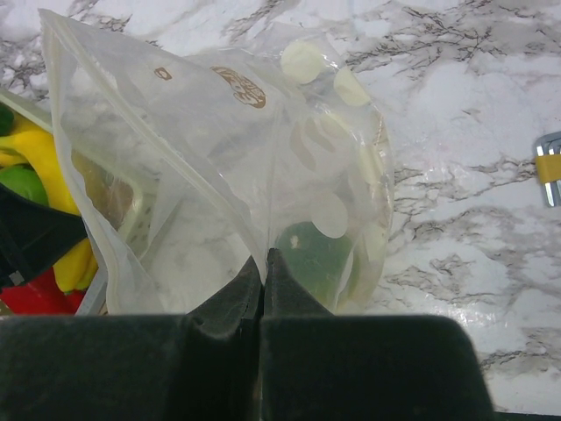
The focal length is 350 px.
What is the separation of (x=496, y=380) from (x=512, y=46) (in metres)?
0.285

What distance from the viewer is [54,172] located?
322mm

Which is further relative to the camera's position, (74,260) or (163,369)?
(74,260)

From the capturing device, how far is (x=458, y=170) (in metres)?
0.300

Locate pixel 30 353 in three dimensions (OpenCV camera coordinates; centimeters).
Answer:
(-2.4, 1.3, 3.2)

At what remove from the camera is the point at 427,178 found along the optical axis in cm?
30.6

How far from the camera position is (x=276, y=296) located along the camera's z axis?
0.093 meters

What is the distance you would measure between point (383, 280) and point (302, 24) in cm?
25.9

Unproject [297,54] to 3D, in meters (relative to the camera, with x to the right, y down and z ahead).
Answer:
(0.014, -0.147, 0.320)

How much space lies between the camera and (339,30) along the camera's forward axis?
13.01 inches

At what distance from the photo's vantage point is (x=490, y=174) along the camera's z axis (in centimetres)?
29.3

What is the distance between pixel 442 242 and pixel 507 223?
5.4 cm

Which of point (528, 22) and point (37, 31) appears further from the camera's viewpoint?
point (37, 31)

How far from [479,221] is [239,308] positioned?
0.906 feet

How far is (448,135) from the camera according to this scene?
30.3cm

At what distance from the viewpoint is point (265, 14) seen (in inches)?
13.78

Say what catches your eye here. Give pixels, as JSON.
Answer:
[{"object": "bag", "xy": [202, 158]}]

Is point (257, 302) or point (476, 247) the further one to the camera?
point (476, 247)
